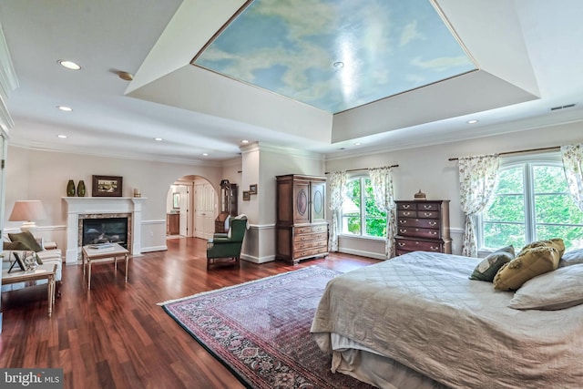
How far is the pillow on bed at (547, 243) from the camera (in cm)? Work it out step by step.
Edge pixels: (522, 248), (565, 251)
Actual size ≈ 35.7 cm
Size in the image = √((565 - 522)² + (251 - 248)²) = 43 px
Focal length ≈ 260 px
Depth = focal length × actual size / size in the image = 260 × 35.7 / 43 = 215.9 cm
